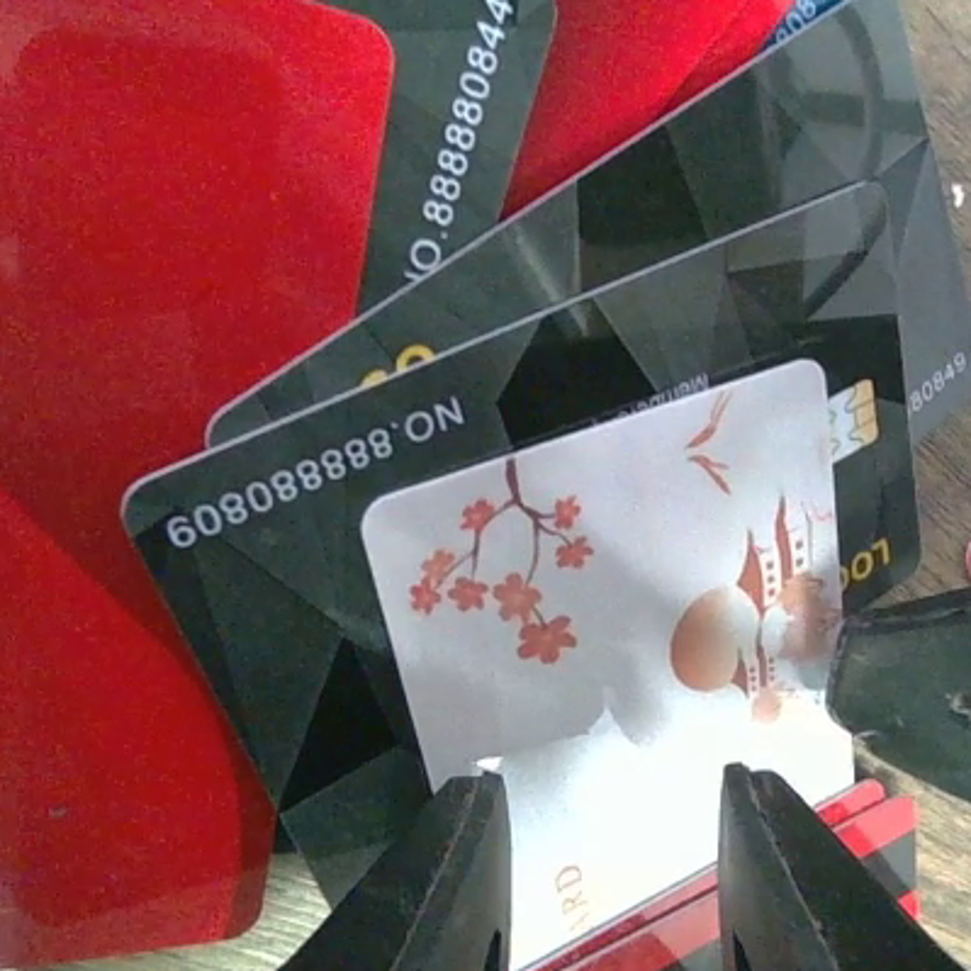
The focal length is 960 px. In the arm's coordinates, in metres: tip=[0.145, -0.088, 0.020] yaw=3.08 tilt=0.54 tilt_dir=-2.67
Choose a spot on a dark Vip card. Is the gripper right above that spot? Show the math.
Dark Vip card: pixel (468, 20)
Going straight down, the gripper lands at: (570, 781)
Error right in the picture ≈ -0.011 m
Error up in the picture ≈ 0.076 m
Picture right, in the arm's axes = (cos(yaw), sin(yaw)) = (cos(3.08), sin(3.08)) = (-0.998, 0.062)
Picture up, in the arm's axes = (-sin(yaw), cos(yaw)) = (-0.062, -0.998)
Move = error right × picture right + error up × picture up = -0.011 × (-0.998, 0.062) + 0.076 × (-0.062, -0.998) = (0.006, -0.077) m
Goal = tip + move = (0.145, -0.088) + (0.006, -0.077) = (0.151, -0.165) m
Length of the move = √(0.006² + (-0.077)²) = 0.077 m
Lined up (within 0.02 m)? 0.077 ≥ 0.02, so no
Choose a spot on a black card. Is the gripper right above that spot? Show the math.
Black card: pixel (247, 539)
Going straight down, the gripper lands at: (570, 781)
Error right in the picture ≈ -0.031 m
Error up in the picture ≈ 0.032 m
Picture right, in the arm's axes = (cos(yaw), sin(yaw)) = (cos(3.08), sin(3.08)) = (-0.998, 0.062)
Picture up, in the arm's axes = (-sin(yaw), cos(yaw)) = (-0.062, -0.998)
Move = error right × picture right + error up × picture up = -0.031 × (-0.998, 0.062) + 0.032 × (-0.062, -0.998) = (0.029, -0.034) m
Goal = tip + move = (0.145, -0.088) + (0.029, -0.034) = (0.174, -0.122) m
Length of the move = √(0.029² + (-0.034)²) = 0.045 m
Lined up (within 0.02 m)? 0.045 ≥ 0.02, so no
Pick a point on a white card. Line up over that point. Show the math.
White card: pixel (609, 599)
Going straight down, the gripper lands at: (570, 781)
Error right in the picture ≈ 0.005 m
Error up in the picture ≈ 0.021 m
Picture right, in the arm's axes = (cos(yaw), sin(yaw)) = (cos(3.08), sin(3.08)) = (-0.998, 0.062)
Picture up, in the arm's axes = (-sin(yaw), cos(yaw)) = (-0.062, -0.998)
Move = error right × picture right + error up × picture up = 0.005 × (-0.998, 0.062) + 0.021 × (-0.062, -0.998) = (-0.006, -0.021) m
Goal = tip + move = (0.145, -0.088) + (-0.006, -0.021) = (0.139, -0.109) m
Length of the move = √((-0.006)² + (-0.021)²) = 0.022 m
Lined up before moving (within 0.02 m)? 0.022 ≥ 0.02, so no
